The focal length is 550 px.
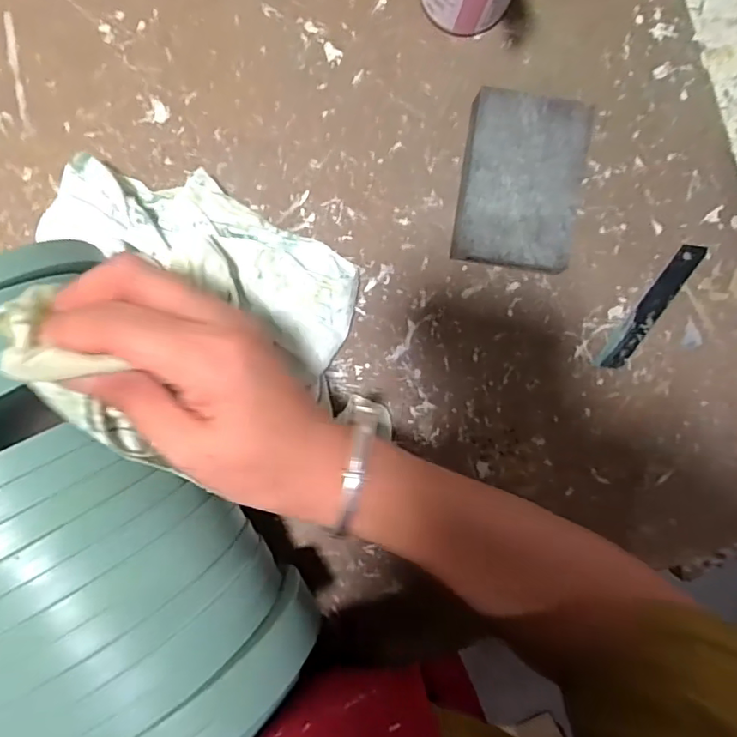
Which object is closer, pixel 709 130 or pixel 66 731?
pixel 66 731

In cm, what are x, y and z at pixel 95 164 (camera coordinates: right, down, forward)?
(-15.2, -11.4, 30.9)

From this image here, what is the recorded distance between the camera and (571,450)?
369mm

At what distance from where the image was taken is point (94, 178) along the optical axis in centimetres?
31.0

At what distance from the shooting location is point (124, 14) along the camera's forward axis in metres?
0.339

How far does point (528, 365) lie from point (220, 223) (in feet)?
0.703

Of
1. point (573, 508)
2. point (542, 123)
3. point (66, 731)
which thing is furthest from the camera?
point (573, 508)

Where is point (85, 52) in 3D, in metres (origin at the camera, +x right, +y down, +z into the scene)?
(-0.174, -0.194, 0.340)

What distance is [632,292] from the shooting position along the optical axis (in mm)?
367

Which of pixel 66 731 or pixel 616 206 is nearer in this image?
pixel 66 731

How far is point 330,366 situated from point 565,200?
0.177 m

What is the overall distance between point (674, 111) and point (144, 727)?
1.469 ft

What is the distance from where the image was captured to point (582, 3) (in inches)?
14.08

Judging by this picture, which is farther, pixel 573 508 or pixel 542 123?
pixel 573 508

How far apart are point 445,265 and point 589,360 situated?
0.114m

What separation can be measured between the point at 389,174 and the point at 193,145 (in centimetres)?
12.3

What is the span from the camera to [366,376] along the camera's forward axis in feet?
1.179

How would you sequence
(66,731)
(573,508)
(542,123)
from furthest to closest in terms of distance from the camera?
(573,508) → (542,123) → (66,731)

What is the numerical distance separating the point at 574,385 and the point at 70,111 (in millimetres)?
363

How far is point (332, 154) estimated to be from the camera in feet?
1.151

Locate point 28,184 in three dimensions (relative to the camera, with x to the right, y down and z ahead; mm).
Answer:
(-210, -113, 341)

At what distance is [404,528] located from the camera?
0.253 m

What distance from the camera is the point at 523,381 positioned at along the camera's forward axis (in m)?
0.366
